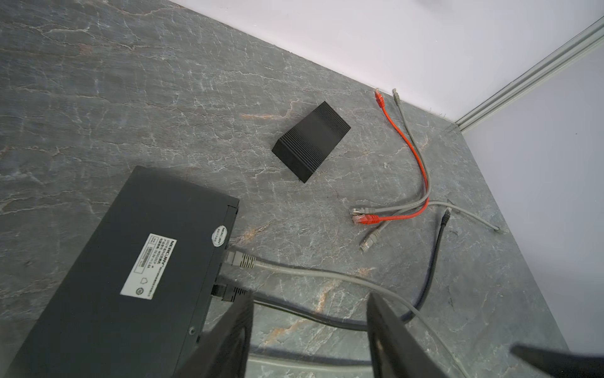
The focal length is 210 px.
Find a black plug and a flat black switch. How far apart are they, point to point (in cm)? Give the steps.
Black plug: pixel (229, 291), depth ≈ 20.4 cm
Flat black switch: pixel (137, 261), depth ≈ 17.6 cm
Difference in the image plane ≈ 7.5 cm
Depth difference = 20.4 − 17.6 = 2.8 cm
Distance = √(difference in the image plane² + depth difference²) = √(7.5² + 2.8²) = 8.0 cm
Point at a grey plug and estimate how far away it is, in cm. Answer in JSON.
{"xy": [240, 260], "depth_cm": 22.3}
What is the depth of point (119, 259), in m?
0.17
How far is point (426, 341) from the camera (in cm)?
29.6
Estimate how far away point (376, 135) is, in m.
0.46
